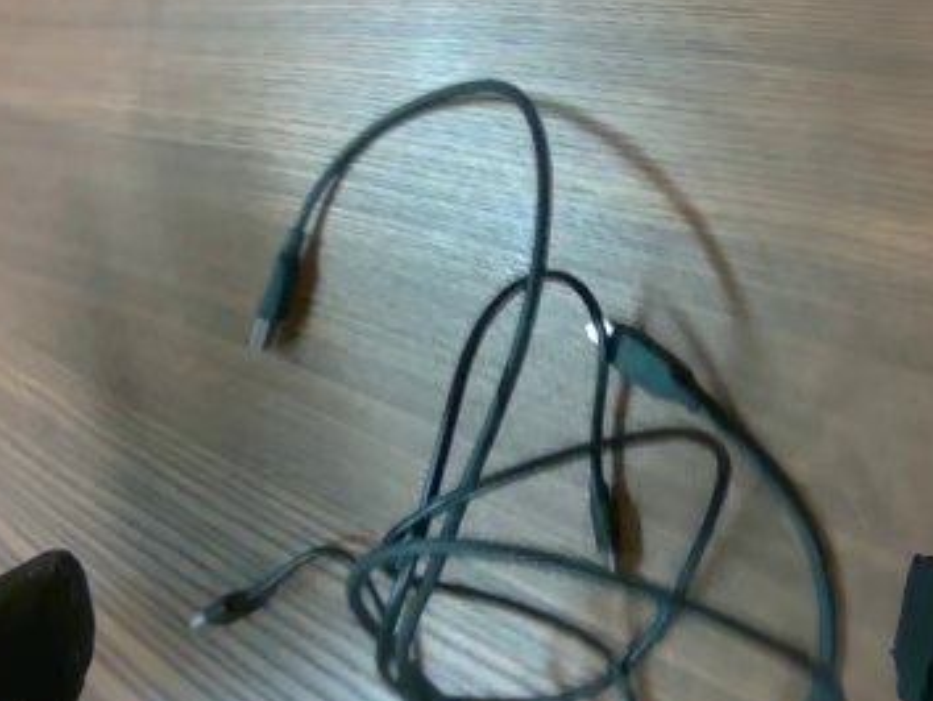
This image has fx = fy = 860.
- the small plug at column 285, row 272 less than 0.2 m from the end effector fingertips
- No
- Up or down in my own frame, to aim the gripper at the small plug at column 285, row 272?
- Down
